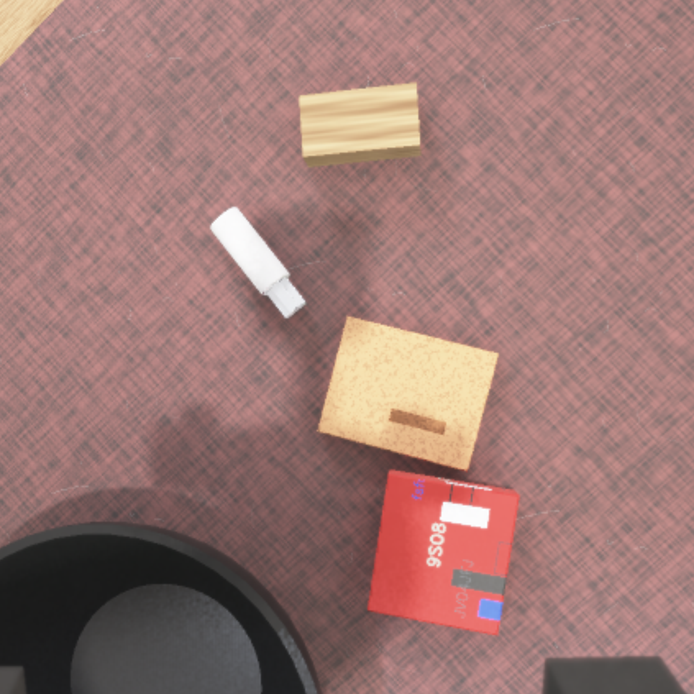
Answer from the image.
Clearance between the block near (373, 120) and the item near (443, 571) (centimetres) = 14.4
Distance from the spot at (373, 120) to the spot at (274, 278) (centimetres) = 8.2
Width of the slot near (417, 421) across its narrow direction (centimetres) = 0.6
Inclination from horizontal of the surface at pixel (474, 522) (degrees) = 0
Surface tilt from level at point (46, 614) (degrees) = 56
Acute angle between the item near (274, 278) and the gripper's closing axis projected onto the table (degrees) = 52
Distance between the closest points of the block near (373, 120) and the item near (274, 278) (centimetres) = 3.8
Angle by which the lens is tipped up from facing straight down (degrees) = 6
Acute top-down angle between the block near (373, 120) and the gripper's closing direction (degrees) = 3
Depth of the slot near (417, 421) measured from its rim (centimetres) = 0.6
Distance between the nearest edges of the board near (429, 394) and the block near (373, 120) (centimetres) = 7.2
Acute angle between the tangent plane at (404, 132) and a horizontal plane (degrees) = 0
